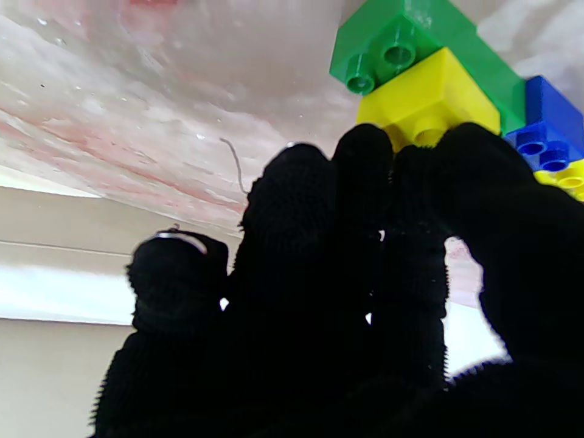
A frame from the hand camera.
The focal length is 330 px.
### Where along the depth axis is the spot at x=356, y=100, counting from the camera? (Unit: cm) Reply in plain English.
From the viewpoint of this photo, the spot at x=356, y=100 is 14.7 cm away.

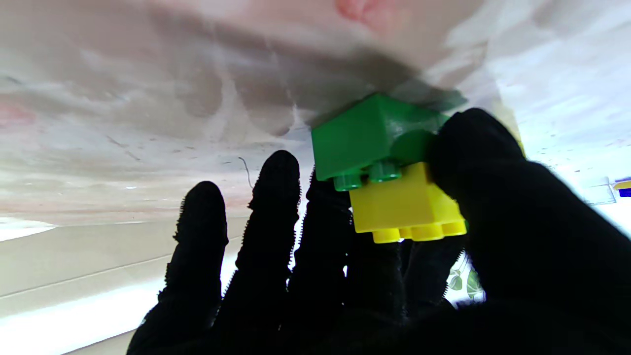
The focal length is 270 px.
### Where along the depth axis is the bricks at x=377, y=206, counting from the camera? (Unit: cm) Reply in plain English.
From the viewpoint of this photo, the bricks at x=377, y=206 is 8.9 cm away.

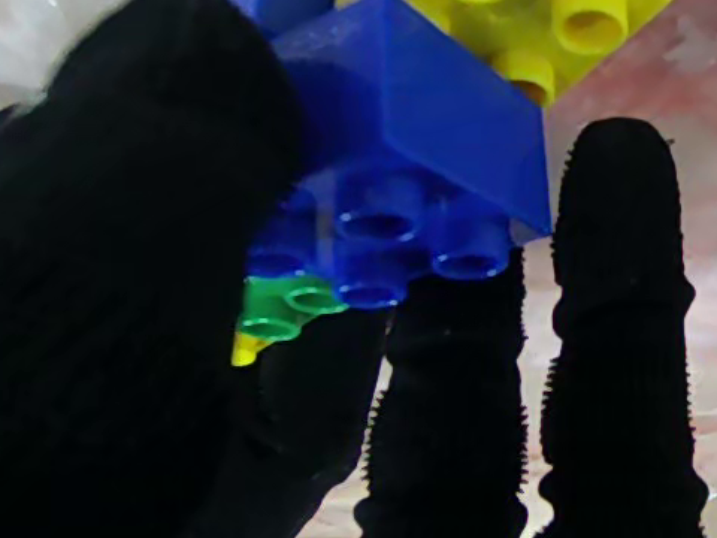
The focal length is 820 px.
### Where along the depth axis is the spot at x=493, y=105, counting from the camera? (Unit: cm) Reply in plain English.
From the viewpoint of this photo, the spot at x=493, y=105 is 10.6 cm away.

